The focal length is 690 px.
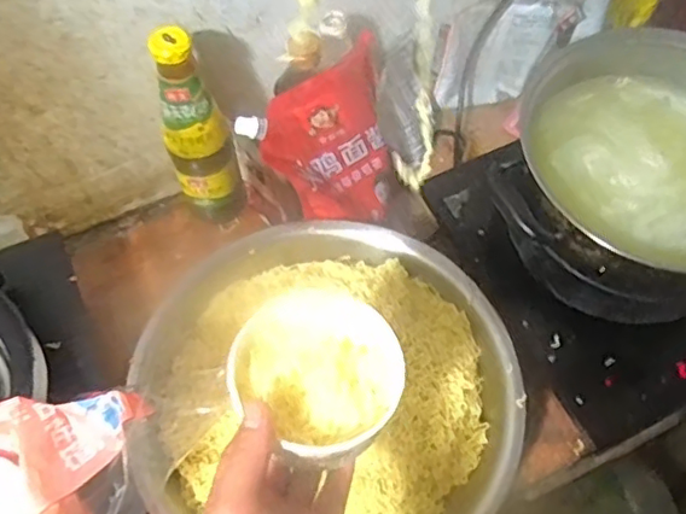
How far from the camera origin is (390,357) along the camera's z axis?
0.427 meters

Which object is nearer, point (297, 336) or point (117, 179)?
point (297, 336)

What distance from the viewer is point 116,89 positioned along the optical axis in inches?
27.88

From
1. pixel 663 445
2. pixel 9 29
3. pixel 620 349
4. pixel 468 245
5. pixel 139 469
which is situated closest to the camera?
pixel 139 469

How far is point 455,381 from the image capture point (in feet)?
2.076

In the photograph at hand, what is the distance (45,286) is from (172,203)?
214 mm

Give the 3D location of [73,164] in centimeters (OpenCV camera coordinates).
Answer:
(-29.8, -10.2, 76.2)

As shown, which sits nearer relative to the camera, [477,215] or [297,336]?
[297,336]

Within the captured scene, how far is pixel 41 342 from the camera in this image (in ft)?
2.206

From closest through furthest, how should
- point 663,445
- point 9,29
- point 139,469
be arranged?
point 139,469
point 9,29
point 663,445

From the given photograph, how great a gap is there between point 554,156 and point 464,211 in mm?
136

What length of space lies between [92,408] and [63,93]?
1.201 ft

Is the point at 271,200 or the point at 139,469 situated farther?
the point at 271,200

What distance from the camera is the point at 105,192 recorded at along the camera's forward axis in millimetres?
820

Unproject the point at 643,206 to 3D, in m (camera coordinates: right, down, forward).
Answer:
(0.280, -0.047, 0.643)

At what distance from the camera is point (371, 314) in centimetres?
43.4

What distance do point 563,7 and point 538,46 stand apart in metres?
0.053

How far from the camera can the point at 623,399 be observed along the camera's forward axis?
2.232 ft

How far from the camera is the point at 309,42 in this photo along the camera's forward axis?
659 millimetres

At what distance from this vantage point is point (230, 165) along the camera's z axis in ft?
2.498

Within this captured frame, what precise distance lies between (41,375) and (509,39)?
0.642m

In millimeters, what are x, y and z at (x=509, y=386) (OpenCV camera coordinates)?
(154, 120, 639)

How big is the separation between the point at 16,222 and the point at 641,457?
1.086m
